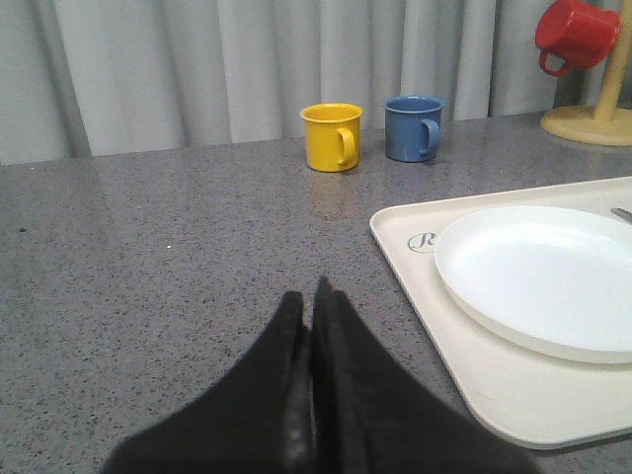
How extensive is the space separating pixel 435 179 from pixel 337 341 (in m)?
0.50

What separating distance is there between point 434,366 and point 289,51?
0.51m

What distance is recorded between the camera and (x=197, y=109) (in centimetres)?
70.2

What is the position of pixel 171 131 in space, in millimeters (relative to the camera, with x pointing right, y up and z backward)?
(-208, 119, -695)

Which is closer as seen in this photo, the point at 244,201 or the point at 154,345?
the point at 154,345

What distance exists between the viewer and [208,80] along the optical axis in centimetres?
68.5

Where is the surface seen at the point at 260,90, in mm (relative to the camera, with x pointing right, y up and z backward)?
(-80, 177, -688)

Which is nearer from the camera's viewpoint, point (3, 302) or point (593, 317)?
point (593, 317)

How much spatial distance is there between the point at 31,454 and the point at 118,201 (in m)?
0.33

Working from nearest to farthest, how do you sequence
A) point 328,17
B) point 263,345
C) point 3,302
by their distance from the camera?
point 263,345, point 3,302, point 328,17

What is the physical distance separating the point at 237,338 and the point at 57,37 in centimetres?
51.5

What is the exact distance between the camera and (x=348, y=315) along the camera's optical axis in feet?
0.34

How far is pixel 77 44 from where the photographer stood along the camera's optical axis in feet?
2.04

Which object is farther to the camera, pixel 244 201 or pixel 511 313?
pixel 244 201

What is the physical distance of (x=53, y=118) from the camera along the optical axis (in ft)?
2.18

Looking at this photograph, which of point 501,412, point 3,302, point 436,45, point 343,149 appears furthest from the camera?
point 436,45

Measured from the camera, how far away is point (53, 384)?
0.31 metres

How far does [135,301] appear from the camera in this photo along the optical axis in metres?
0.39

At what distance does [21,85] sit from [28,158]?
3.99 inches

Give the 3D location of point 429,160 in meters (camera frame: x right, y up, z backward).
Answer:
(0.144, 0.070, -0.623)

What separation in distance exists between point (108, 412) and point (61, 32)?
20.31 inches

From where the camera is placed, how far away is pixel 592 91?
785mm

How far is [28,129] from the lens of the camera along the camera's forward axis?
66.1cm
